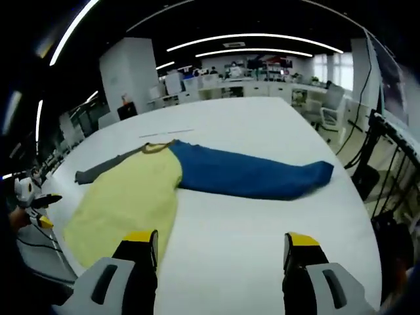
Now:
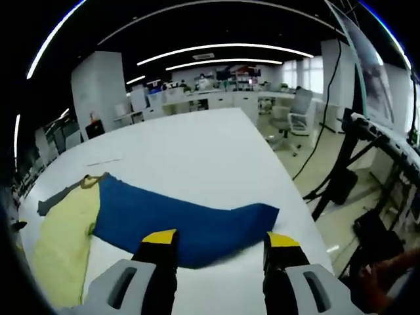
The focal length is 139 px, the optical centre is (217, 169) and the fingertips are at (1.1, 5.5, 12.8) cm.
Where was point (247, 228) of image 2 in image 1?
[317, 175]
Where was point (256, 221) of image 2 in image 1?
[321, 173]
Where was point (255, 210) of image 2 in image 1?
[320, 166]
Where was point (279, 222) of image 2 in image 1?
[334, 176]
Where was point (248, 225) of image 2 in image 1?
[317, 173]
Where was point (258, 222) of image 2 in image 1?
[322, 173]
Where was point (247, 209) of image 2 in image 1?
[314, 165]
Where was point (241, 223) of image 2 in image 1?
[312, 173]
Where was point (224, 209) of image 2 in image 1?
[297, 165]
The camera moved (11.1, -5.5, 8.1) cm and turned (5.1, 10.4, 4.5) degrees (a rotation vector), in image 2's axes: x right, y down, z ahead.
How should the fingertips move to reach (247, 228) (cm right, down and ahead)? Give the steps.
In image 1: (317, 175)
Lens distortion: too large to triangulate
Estimated depth: about 16.1 cm
Right of the camera: about 3.7 cm
Down from the camera: about 7.4 cm
From the fingertips = (right, down, depth) - fingertips = (3.7, 7.4, 16.1) - (1.1, 5.5, 12.8) = (2.6, 1.9, 3.3) cm
Between the fingers? no
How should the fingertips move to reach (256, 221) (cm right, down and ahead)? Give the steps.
In image 1: (321, 173)
Lens distortion: too large to triangulate
Estimated depth: about 16.3 cm
Right of the camera: about 4.9 cm
Down from the camera: about 6.6 cm
From the fingertips = (right, down, depth) - fingertips = (4.9, 6.6, 16.3) - (1.1, 5.5, 12.8) = (3.8, 1.1, 3.5) cm
Between the fingers? no
